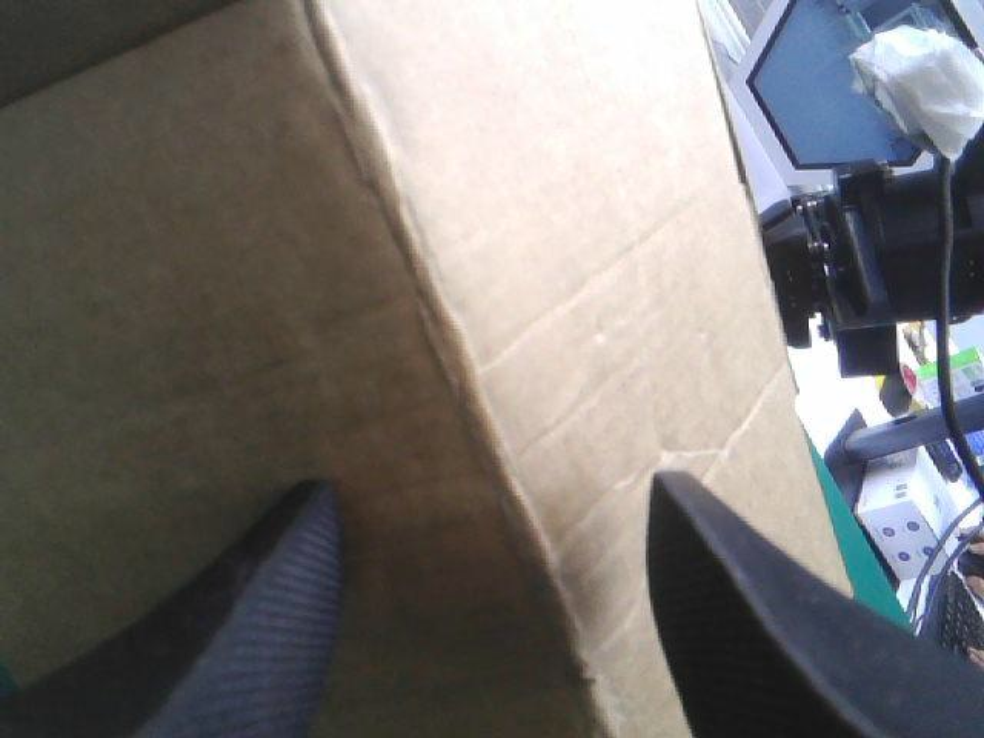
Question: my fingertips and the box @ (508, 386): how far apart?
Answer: ~24 mm

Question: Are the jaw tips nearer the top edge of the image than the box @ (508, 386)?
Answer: no

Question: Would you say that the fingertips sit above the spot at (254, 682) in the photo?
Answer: yes

